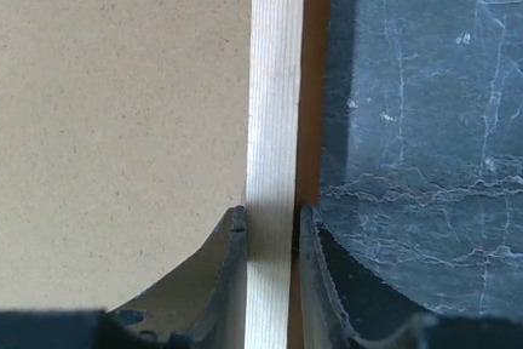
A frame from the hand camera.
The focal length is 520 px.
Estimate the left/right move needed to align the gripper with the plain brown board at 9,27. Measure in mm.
left 96 mm
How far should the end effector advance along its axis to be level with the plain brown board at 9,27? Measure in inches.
3 in
